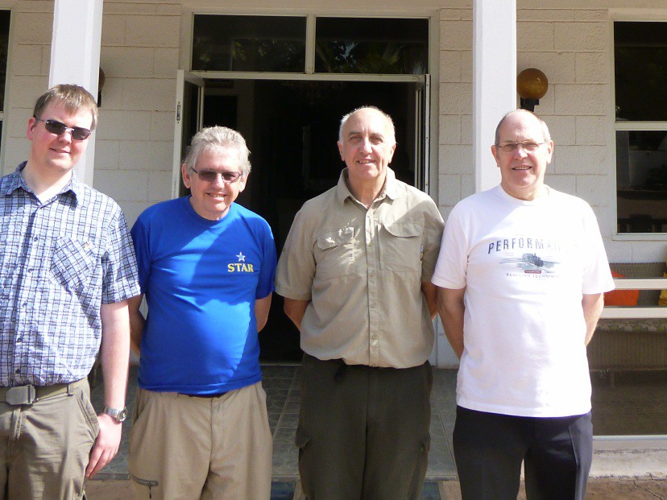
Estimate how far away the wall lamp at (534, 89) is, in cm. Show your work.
Edges: (532, 67), (532, 111)
Physical span ≈ 33.8 cm
Span in the image = 111 - 67 = 44 px
Focal length ≈ 640 px
Depth = focal length · physical span / span in the image = 640 · 33.8 / 44 = 491.6 cm
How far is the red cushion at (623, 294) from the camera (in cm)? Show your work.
Edges: (612, 269), (612, 306)
Physical span ≈ 27.4 cm
Span in the image = 306 - 269 = 37 px
Depth = focal length · physical span / span in the image = 640 · 27.4 / 37 = 473.9 cm
